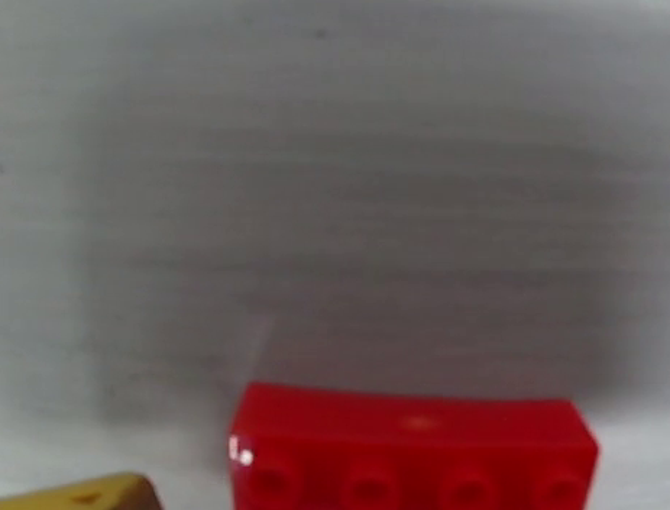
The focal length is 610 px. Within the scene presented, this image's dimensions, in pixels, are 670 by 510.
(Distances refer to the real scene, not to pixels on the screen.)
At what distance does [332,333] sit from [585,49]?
0.223 feet

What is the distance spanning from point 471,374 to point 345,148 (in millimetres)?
47

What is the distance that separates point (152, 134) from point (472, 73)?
57 mm

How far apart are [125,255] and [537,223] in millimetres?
75

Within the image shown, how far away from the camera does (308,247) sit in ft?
0.346

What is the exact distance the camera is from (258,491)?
0.092m

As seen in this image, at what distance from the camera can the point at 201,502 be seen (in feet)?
0.390

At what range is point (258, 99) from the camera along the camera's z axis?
3.95 inches

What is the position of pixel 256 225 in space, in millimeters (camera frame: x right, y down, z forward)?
(-14, -5, 105)

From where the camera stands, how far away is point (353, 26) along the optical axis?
0.317 feet

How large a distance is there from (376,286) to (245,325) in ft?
0.083

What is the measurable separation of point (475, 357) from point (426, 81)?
50mm

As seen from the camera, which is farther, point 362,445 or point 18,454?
point 18,454

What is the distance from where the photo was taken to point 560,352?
0.107 metres

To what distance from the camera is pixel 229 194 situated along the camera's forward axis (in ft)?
0.342

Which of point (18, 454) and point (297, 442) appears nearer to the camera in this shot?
point (297, 442)

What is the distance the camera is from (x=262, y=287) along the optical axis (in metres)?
0.107

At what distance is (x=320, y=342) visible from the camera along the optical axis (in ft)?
0.358

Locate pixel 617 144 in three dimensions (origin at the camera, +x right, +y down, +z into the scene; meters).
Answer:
(0.050, -0.020, 0.098)

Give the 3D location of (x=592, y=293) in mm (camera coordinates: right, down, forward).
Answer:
(47, 7, 105)
